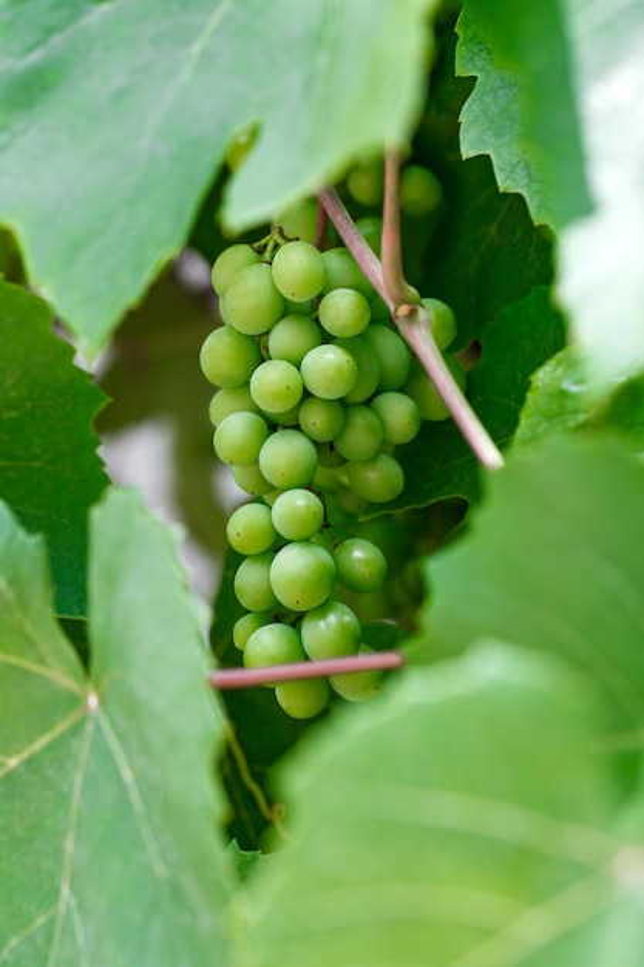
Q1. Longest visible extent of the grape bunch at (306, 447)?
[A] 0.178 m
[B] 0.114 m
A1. [B]

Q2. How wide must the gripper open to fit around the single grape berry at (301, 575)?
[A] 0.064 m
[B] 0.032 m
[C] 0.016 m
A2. [C]

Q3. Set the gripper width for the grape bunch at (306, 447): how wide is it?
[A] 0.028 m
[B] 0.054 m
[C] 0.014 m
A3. [B]

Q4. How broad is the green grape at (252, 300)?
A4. 0.014 m

